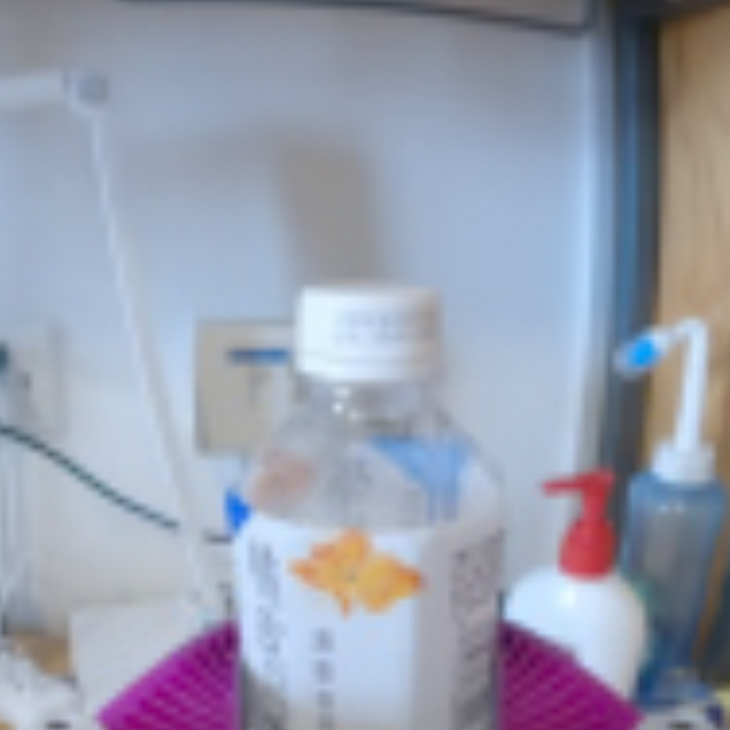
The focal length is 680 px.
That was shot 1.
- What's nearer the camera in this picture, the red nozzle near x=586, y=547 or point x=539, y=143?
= red nozzle near x=586, y=547
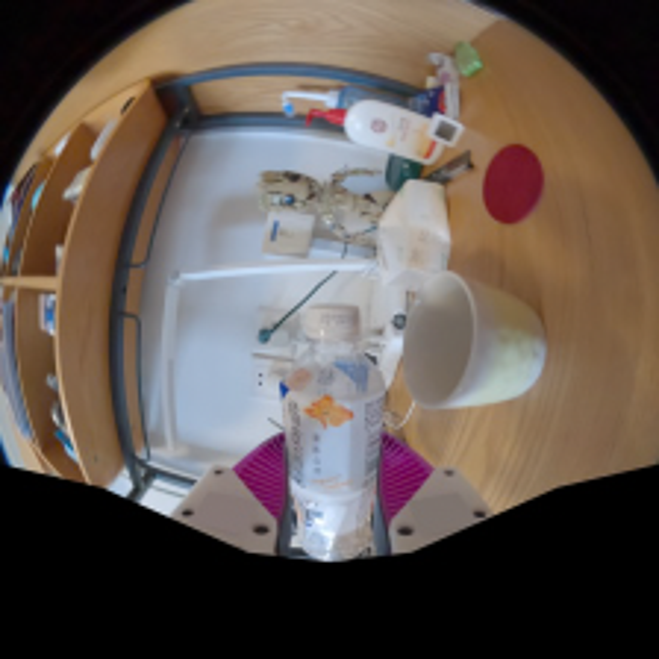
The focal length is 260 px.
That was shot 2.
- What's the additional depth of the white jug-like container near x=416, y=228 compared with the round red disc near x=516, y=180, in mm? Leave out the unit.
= 122
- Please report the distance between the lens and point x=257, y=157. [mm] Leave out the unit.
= 460
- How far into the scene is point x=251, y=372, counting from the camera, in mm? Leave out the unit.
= 477
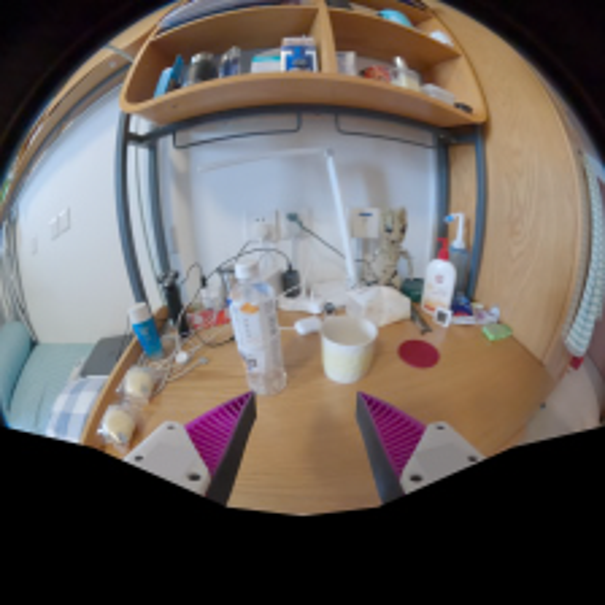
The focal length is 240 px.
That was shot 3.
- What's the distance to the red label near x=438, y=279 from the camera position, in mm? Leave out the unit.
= 542
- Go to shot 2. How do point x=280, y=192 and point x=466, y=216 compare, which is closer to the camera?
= point x=466, y=216
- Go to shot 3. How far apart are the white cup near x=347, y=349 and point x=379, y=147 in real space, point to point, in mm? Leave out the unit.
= 587
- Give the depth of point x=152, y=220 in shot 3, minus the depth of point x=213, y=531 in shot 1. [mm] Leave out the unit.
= 77
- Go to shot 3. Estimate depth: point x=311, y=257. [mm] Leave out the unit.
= 679
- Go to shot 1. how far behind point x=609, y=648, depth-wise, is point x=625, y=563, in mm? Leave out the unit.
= 110
